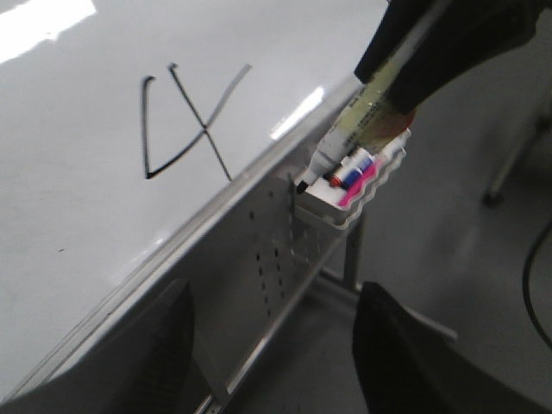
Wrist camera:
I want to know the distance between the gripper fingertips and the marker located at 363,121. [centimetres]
12.4
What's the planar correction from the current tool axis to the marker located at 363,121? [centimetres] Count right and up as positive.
[4.5, 3.0]
